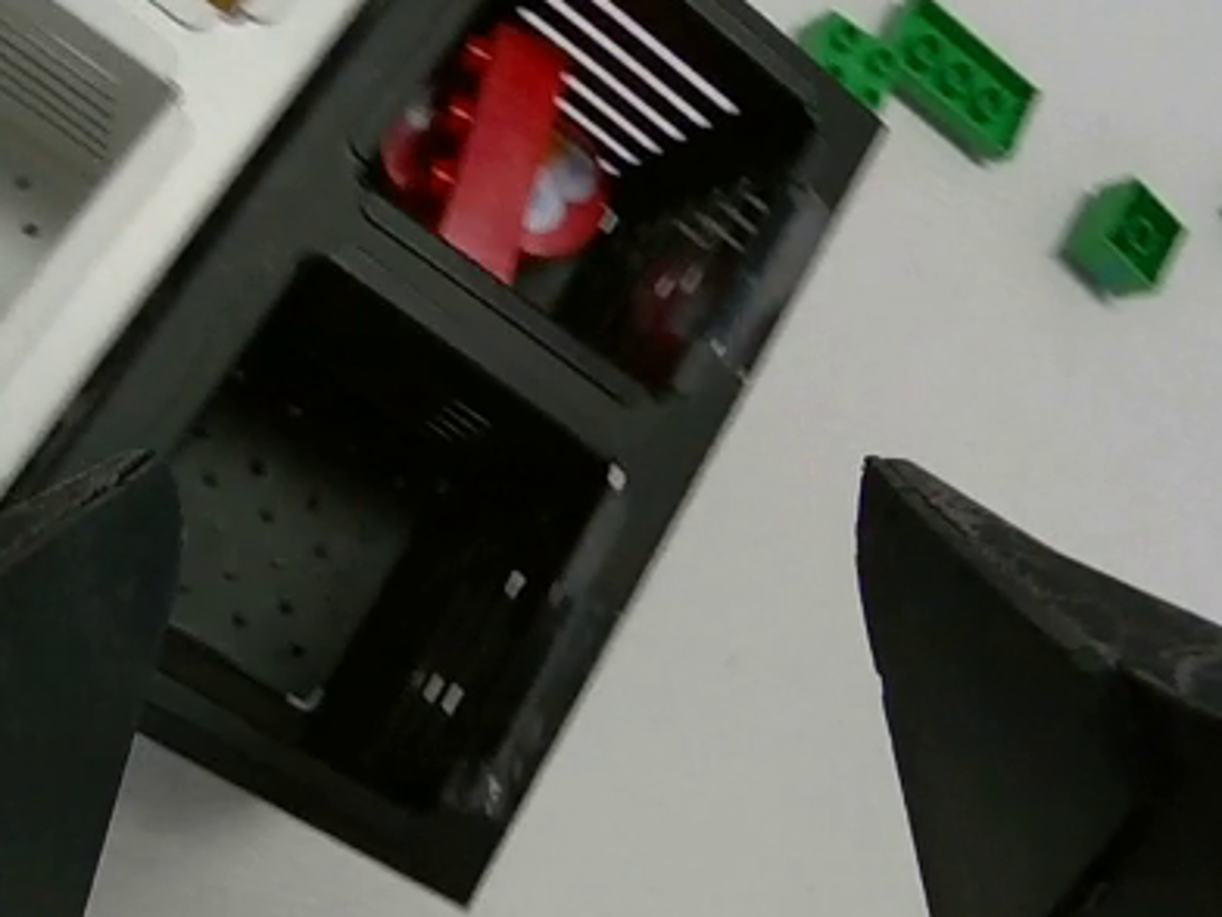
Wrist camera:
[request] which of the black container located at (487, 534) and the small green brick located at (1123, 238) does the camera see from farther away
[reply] the small green brick
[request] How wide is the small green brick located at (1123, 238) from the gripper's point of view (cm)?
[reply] 4 centimeters
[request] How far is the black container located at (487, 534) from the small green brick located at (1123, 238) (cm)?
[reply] 29 centimeters
